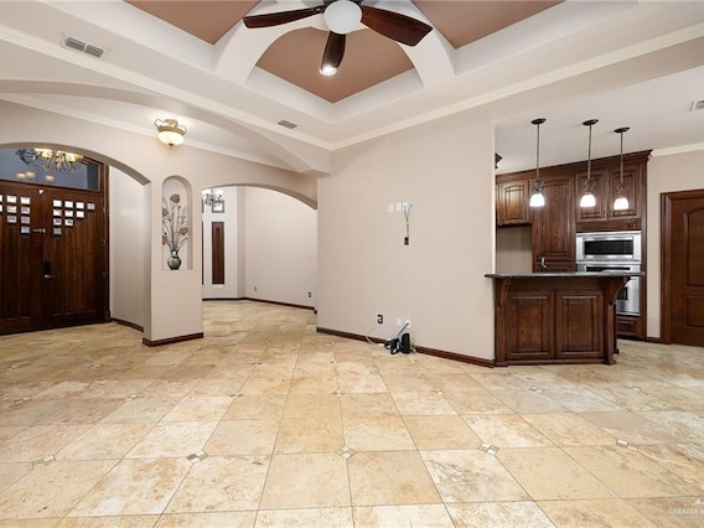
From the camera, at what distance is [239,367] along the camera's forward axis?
3720mm

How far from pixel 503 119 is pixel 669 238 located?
139 inches

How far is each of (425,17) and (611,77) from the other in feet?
5.73

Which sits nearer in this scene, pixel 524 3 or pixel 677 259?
pixel 524 3

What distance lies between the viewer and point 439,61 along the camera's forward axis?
3.13 m

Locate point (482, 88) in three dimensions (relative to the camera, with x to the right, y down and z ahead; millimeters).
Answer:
(1384, -1867, 3499)

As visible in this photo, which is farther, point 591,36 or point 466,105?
point 466,105

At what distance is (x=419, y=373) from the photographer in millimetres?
3522

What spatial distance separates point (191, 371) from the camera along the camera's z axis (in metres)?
3.57

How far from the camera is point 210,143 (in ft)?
16.5

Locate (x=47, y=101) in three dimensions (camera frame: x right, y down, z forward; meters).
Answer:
(-3.47, -1.86, 3.58)

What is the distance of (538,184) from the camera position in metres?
4.24

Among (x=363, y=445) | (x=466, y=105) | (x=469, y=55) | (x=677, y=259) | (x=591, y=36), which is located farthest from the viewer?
(x=677, y=259)

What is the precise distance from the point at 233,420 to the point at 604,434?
2.69 meters

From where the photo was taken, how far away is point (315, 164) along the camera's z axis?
498cm

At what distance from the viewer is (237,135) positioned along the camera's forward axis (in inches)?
178

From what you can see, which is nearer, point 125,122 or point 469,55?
point 469,55

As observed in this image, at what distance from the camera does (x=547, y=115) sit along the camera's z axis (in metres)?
3.73

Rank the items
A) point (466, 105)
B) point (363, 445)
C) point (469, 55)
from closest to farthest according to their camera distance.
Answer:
1. point (363, 445)
2. point (469, 55)
3. point (466, 105)

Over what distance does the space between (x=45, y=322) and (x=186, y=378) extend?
4.35m

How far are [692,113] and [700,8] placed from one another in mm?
2026

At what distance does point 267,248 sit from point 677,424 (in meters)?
8.57

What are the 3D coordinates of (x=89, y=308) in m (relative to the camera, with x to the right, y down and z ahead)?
(-5.11, 0.85, 6.15)
